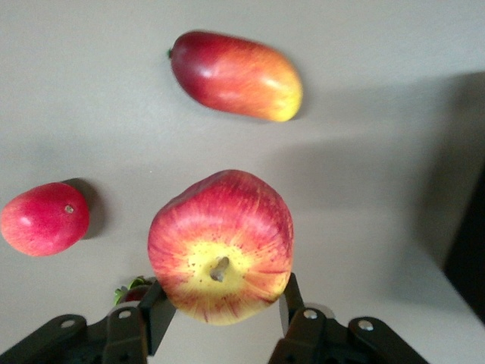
Along the viewing direction, how far away is the plain red fruit seen at (46, 217) (centimeters)? Roughly is fine. Write numbers in words.
Answer:
twenty-eight centimetres
the depth at the apple seen at (221, 247) (centimeters)? Roughly is fine. Write numbers in words.
Answer:
twelve centimetres
I'd like to know which is nearer the camera: point (153, 124) or point (239, 274).
Answer:
point (239, 274)
What's the camera depth reading for point (224, 109) (centimeters)? Roughly is fine. Write numbers in words.
Answer:
twenty-six centimetres
What's the camera-distance offset of point (378, 299) beyond point (197, 227) (centimeters)? Roughly is fine. Write numbers in words.
Answer:
twenty-two centimetres
Point (300, 254) — depth (centimeters)? Roughly is fine. Write numbers in words.
Answer:
thirty-four centimetres
Where along the depth axis is point (285, 146), counting from the camera (centimeters)? Roughly is fine. Write numbers in words.
Answer:
thirty centimetres
Give an estimate of the distance between the plain red fruit seen at (46, 217) and point (285, 146). Measure in centimeters. Roughly is fine. Write numbers in words.
Answer:
twenty-five centimetres
